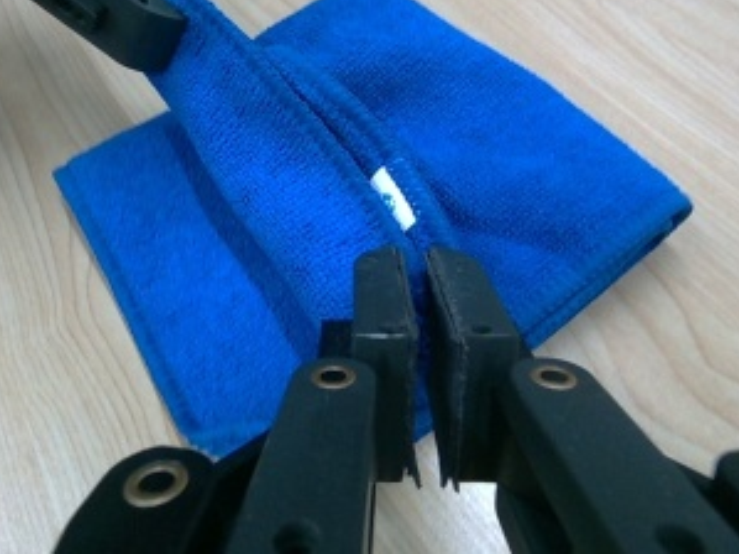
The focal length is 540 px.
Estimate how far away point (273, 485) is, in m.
0.051
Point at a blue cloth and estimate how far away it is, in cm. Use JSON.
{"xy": [354, 137], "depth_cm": 13.1}
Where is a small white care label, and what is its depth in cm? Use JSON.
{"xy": [384, 186], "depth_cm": 12.1}
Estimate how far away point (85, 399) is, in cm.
15.0
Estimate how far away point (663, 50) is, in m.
0.220
